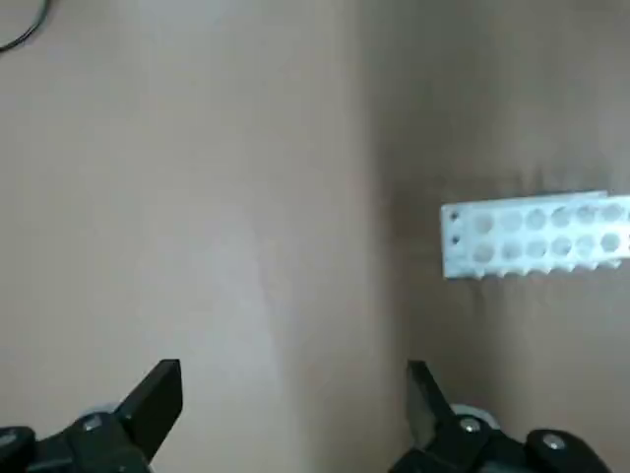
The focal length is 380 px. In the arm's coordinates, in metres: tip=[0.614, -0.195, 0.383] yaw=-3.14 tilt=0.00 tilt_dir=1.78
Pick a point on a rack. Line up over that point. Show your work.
Rack: at (536, 234)
Where the gripper would land: (315, 242)
Error right in the picture ≈ 0.255 m
Error up in the picture ≈ 0.022 m
Picture right, in the arm's axes = (cos(yaw), sin(yaw)) = (cos(-3.14), sin(-3.14)) = (-1.000, -0.002)
Picture up, in the arm's axes = (-sin(yaw), cos(yaw)) = (0.002, -1.000)
Move = error right × picture right + error up × picture up = 0.255 × (-1.000, -0.002) + 0.022 × (0.002, -1.000) = (-0.255, -0.023) m
Target = tip + move = (0.614, -0.195) + (-0.255, -0.023) = (0.359, -0.218) m
Length of the move = √((-0.255)² + (-0.023)²) = 0.256 m
Lined up before the move (within 0.02 m)? 0.256 ≥ 0.02, so no
